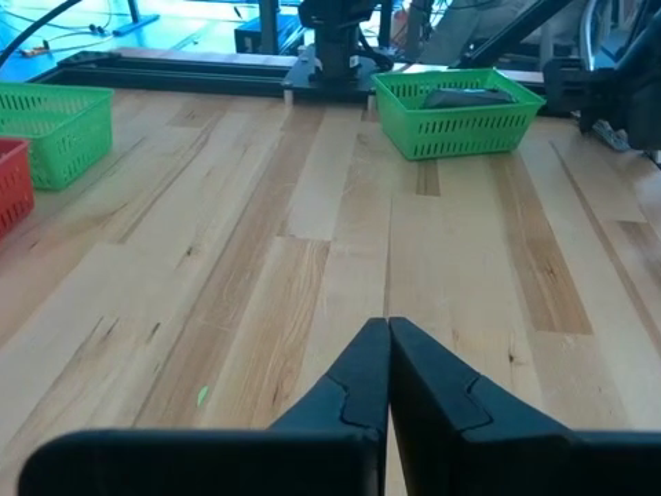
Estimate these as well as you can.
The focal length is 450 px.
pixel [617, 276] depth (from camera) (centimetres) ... 31.3
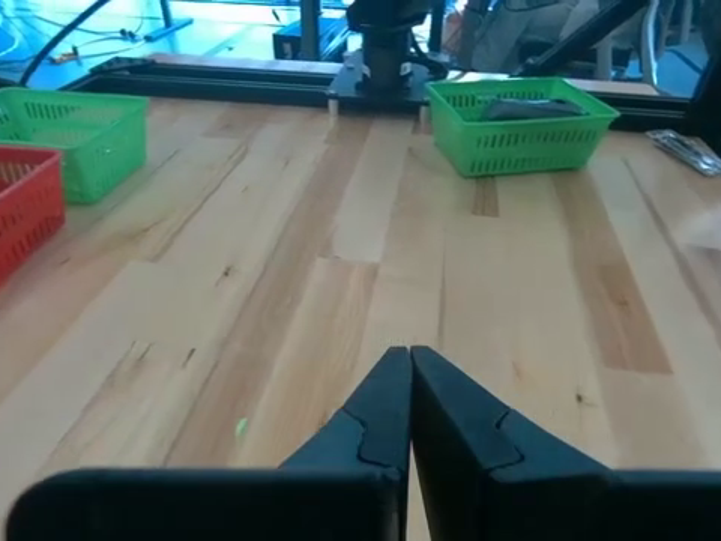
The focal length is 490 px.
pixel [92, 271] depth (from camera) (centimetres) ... 33.9
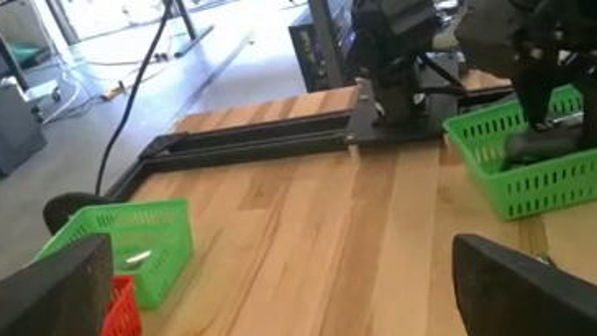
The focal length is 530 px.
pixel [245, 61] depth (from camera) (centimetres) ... 363.7
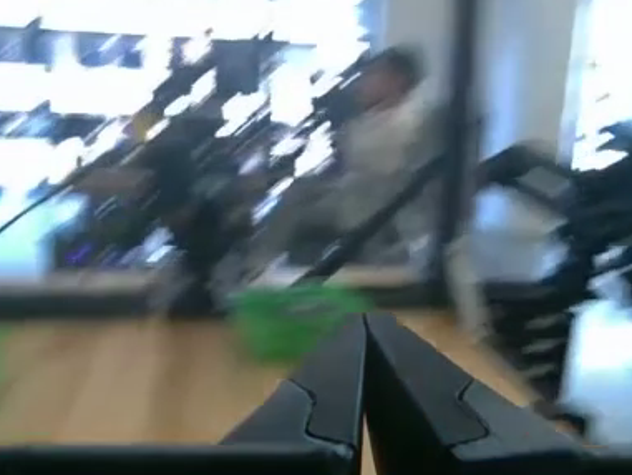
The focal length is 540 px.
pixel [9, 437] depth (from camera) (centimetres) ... 45.7
